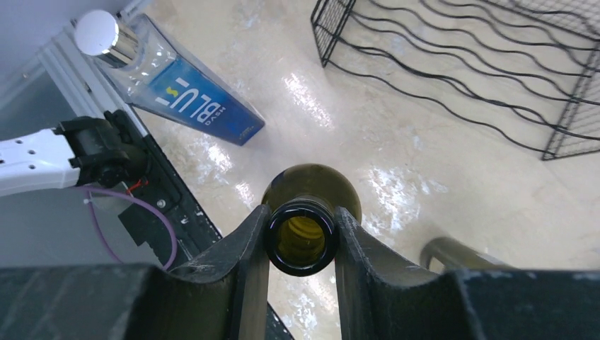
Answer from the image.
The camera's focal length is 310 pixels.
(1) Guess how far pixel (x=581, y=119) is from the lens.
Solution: 45 cm.
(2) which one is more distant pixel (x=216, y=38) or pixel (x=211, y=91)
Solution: Pixel (x=216, y=38).
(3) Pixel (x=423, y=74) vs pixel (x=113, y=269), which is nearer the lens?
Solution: Pixel (x=113, y=269).
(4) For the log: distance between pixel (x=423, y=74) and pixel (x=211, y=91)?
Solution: 33 cm.
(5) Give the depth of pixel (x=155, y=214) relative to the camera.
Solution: 52 cm.
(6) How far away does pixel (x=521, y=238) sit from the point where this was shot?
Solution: 46 cm.
